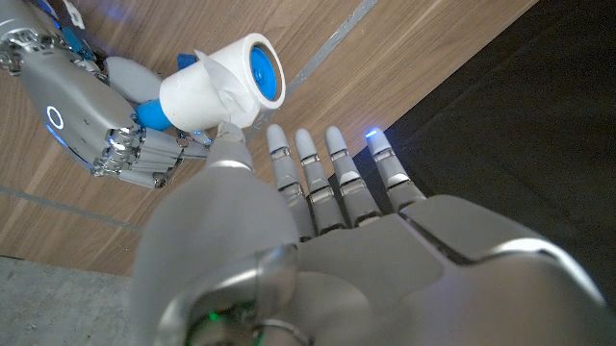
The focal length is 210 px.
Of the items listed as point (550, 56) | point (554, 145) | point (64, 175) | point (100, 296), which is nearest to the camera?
point (554, 145)

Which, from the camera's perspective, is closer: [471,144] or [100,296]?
[471,144]

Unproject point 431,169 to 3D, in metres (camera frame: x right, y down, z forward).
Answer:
(0.264, -0.017, 0.440)

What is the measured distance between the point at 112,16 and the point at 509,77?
671mm

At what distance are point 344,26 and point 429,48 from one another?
0.204 meters

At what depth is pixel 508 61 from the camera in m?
0.416

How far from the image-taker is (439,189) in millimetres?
414

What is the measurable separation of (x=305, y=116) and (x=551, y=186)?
1.375 ft

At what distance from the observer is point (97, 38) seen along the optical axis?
1.035ft

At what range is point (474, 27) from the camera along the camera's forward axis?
44.7 centimetres

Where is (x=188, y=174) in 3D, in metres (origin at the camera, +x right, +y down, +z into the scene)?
(-0.263, -0.009, 0.489)

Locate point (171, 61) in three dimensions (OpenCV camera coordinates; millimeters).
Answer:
(-219, -179, 355)

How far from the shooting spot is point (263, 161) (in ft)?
1.733

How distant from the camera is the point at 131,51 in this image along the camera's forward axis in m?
0.334

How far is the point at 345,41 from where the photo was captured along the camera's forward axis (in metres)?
0.401

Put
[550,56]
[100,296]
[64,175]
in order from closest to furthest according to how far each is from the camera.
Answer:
[550,56], [64,175], [100,296]

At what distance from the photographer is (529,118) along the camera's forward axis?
1.184 ft

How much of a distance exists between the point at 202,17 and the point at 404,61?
1.289 feet

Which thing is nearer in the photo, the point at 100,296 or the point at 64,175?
the point at 64,175

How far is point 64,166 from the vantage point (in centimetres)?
41.9

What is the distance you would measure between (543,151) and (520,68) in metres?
0.165

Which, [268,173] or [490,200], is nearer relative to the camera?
[490,200]

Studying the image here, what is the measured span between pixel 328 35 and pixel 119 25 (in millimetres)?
324
